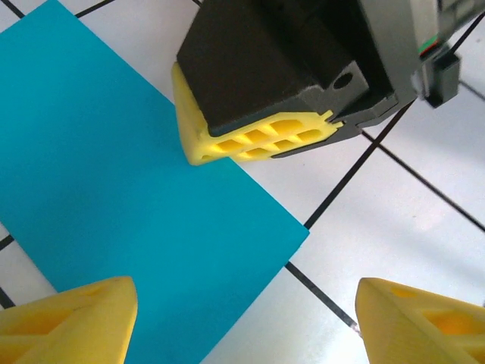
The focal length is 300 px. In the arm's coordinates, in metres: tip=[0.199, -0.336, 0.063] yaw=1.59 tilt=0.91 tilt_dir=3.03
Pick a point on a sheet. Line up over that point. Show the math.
Sheet: at (113, 189)
Where the gripper would land: (225, 303)
Offset right in the image ≈ -0.057 m
Offset up in the image ≈ 0.049 m
Image right, in the arm's axes = (cos(yaw), sin(yaw)) = (cos(1.59), sin(1.59)) = (-0.019, 1.000)
Image up, in the arm's axes = (-sin(yaw), cos(yaw)) = (-1.000, -0.019)
Move = offset right × image right + offset up × image up = -0.057 × (-0.019, 1.000) + 0.049 × (-1.000, -0.019) = (-0.048, -0.058) m
New position = tip + move = (0.199, -0.336) + (-0.048, -0.058) = (0.151, -0.394) m
Length of the move = √((-0.048)² + (-0.058)²) = 0.075 m
Lined up to begin with (within 0.02 m)? 0.075 ≥ 0.02, so no
